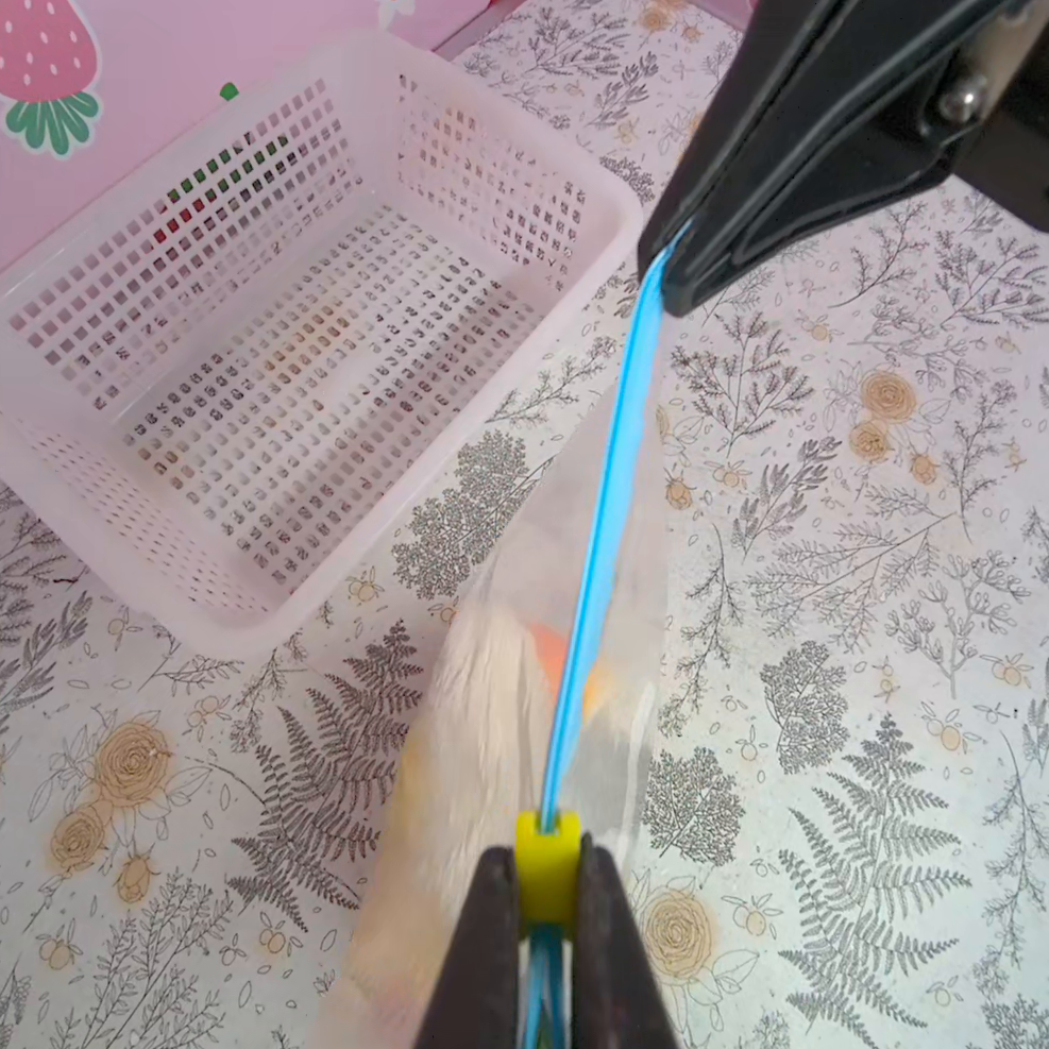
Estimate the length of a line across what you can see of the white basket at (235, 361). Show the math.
Actual size: about 35.4 cm
Opposite edges: (61, 536), (491, 90)
Size in pixels = sqrt((491 - 61)^2 + (536 - 90)^2) = 620 px
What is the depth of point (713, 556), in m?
0.465
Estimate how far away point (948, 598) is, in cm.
45.8
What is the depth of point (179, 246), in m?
0.473
